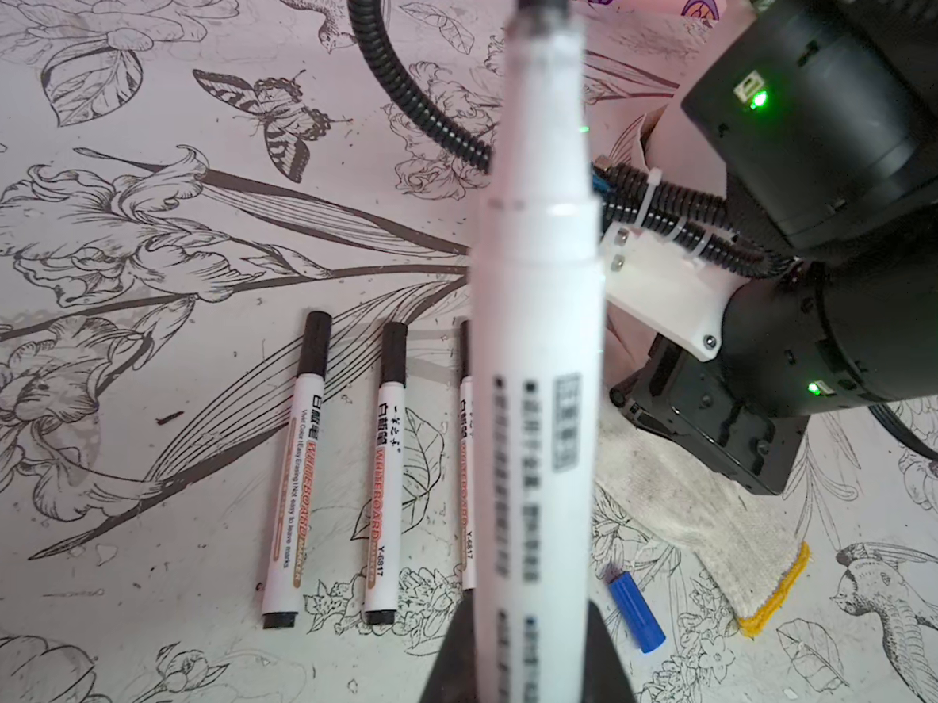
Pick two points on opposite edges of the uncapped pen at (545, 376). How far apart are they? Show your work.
True size ≈ 1.2 cm
Edge pixels: (474, 376), (600, 376)
Size in pixels = 600 - 474 = 126 px
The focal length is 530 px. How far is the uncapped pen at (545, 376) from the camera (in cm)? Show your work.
Depth = focal length × true size / size in pixels = 530 × 1.2 / 126 = 5.0 cm
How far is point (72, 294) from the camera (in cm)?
25.0
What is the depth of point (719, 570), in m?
0.31
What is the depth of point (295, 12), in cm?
38.9
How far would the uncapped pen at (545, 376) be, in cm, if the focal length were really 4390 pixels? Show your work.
Depth = focal length × true size / size in pixels = 4390 × 1.2 / 126 = 41.8 cm
